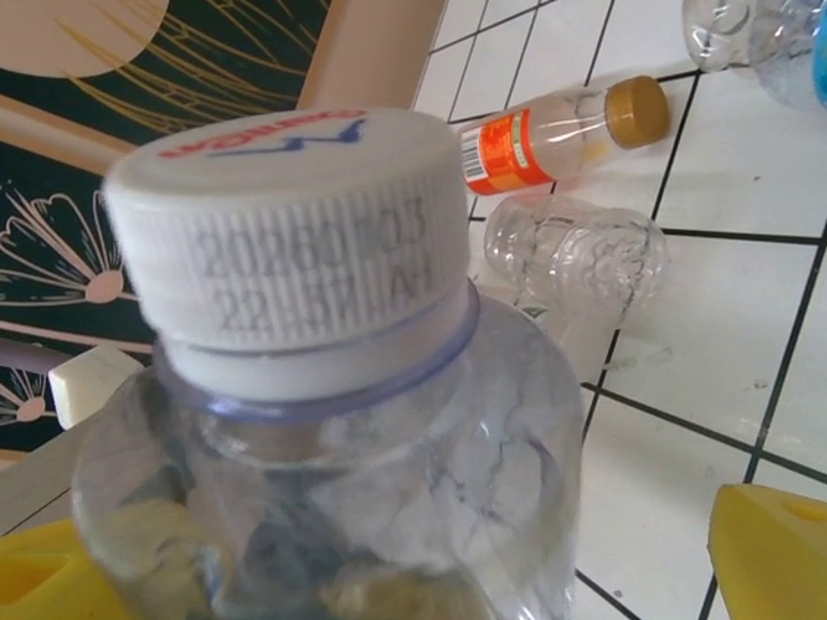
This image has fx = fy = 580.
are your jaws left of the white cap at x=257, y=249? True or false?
false
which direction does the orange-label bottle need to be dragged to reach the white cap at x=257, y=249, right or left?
left
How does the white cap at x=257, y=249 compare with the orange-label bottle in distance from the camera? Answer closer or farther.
closer
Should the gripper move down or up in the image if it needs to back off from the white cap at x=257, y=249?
down
